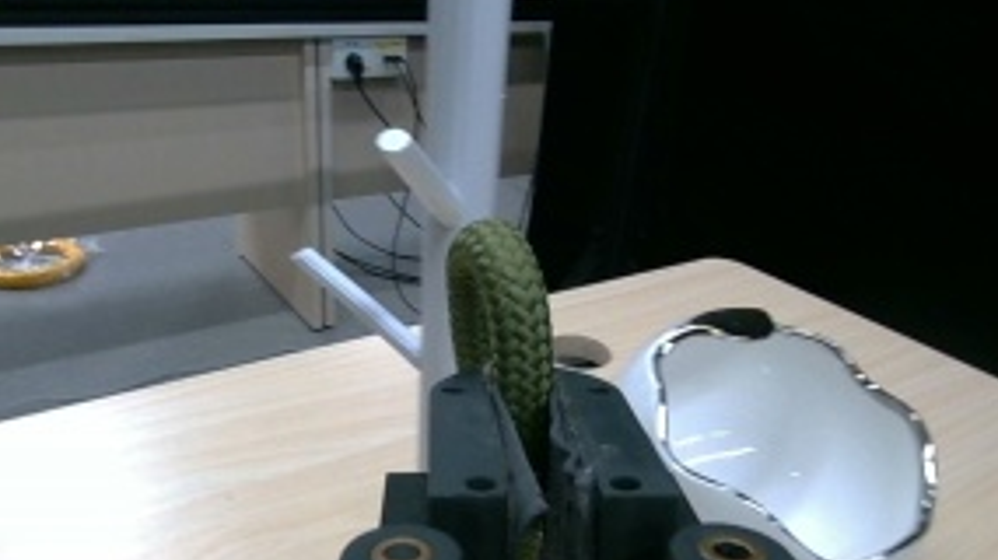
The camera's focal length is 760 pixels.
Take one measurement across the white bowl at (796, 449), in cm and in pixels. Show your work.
Actual size ≈ 12.6 cm
Opposite edges: (644, 348), (919, 535)
Size in the image = √((919 − 644)² + (535 − 348)²) = 333 px
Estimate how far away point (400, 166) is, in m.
0.164
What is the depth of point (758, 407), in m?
0.367
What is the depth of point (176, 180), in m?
1.549
